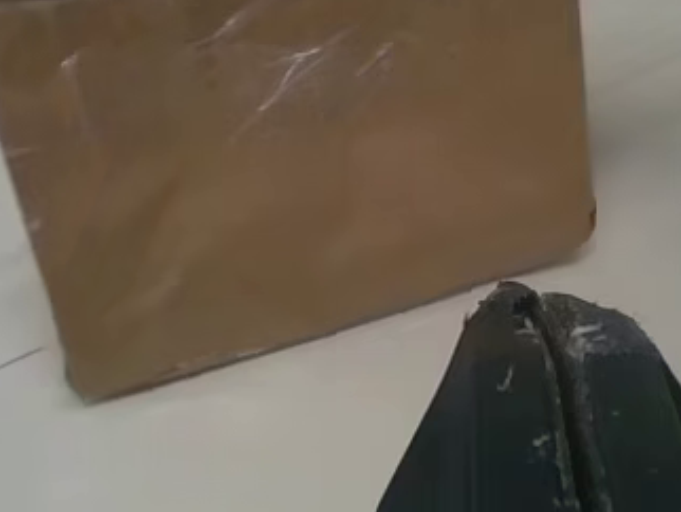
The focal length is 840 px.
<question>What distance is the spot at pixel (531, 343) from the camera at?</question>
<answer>Depth: 7.8cm.</answer>
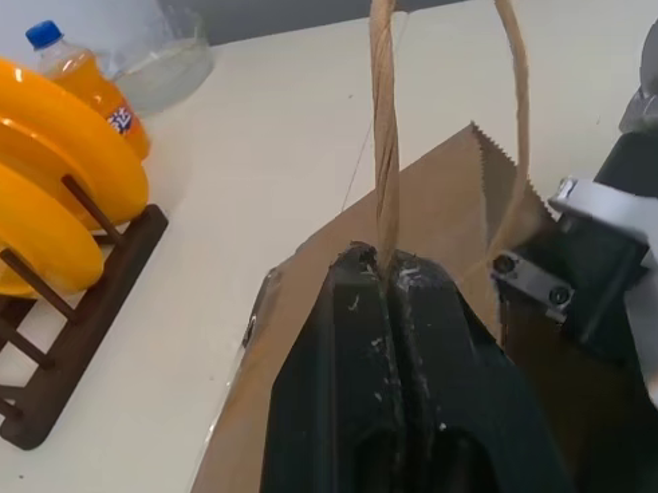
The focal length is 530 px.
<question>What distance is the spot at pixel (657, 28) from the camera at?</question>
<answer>Depth: 17.2cm.</answer>
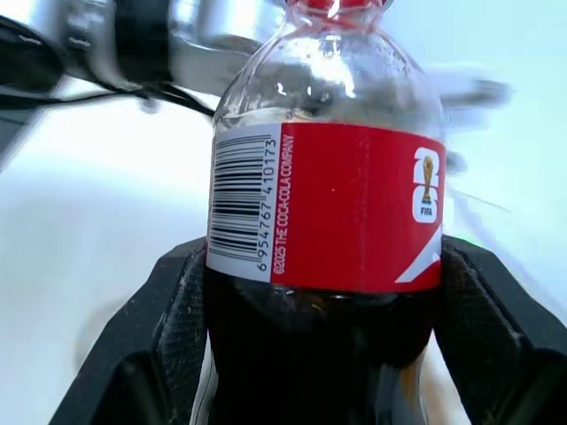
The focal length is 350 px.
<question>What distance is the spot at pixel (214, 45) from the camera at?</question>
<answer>Depth: 18.9cm.</answer>
